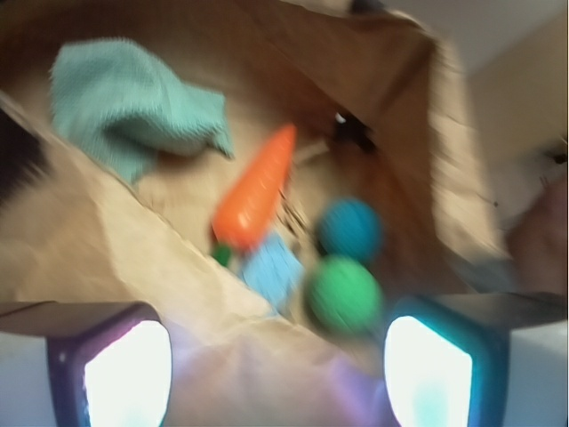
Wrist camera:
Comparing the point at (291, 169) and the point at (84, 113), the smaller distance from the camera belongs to the point at (84, 113).
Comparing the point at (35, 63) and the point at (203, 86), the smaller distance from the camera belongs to the point at (35, 63).
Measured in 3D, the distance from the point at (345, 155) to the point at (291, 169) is 0.052 m.
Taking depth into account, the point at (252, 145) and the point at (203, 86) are 0.051 m apart.
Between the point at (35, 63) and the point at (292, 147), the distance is 0.157 m.
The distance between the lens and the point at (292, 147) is 0.199 m.
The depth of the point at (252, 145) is 0.202 m.
